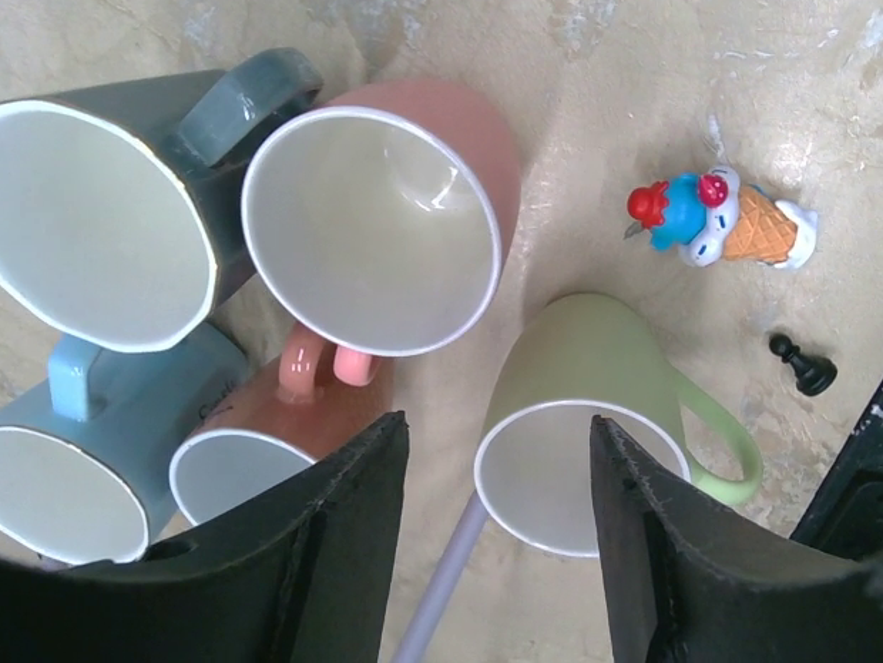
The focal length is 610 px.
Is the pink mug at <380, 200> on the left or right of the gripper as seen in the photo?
Left.
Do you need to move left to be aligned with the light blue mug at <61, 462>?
Yes.
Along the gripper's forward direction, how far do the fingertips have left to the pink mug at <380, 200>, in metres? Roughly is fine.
0.14 metres.
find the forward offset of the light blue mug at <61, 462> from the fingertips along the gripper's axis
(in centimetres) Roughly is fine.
4 centimetres.
